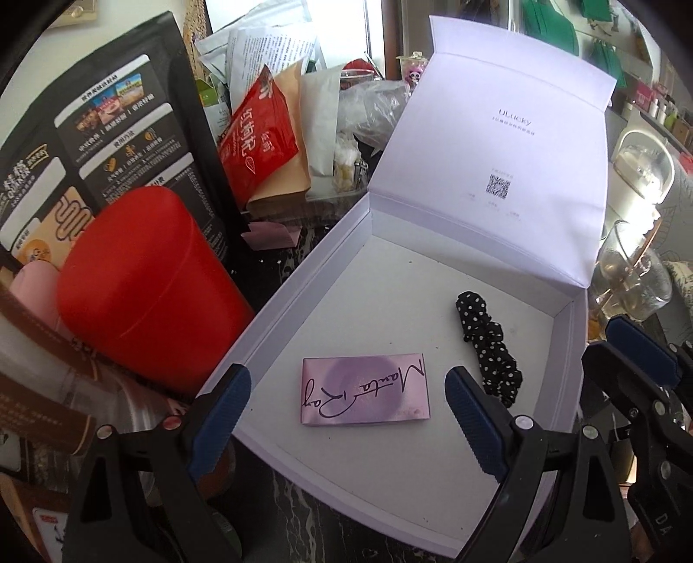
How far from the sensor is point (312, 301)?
8.83 inches

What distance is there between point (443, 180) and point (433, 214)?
0.033 metres

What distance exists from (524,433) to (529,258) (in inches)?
6.74

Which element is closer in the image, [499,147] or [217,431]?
[217,431]

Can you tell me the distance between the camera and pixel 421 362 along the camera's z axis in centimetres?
18.3

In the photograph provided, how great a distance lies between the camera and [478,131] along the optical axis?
0.635ft

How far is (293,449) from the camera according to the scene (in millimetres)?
169

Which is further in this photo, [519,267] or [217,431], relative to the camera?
[519,267]

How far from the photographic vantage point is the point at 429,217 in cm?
21.6

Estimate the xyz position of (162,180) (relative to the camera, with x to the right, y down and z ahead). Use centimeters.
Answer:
(-14.2, -8.7, 15.7)

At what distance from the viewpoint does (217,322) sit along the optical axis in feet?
0.490

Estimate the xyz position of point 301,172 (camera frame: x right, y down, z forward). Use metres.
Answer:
(-0.038, -0.106, 0.215)

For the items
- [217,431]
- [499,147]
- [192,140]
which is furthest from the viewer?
[499,147]

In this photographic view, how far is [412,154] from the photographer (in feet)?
0.711

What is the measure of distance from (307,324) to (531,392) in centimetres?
20.3

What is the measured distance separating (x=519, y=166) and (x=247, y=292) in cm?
28.7

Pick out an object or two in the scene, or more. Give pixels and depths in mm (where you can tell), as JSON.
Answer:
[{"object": "black polka-dot scrunchie", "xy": [487, 342], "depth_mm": 182}, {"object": "black pouch", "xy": [108, 143]}, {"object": "red canister", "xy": [142, 286], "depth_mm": 94}, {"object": "open white gift box", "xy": [302, 277], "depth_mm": 198}]

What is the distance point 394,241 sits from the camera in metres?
0.262
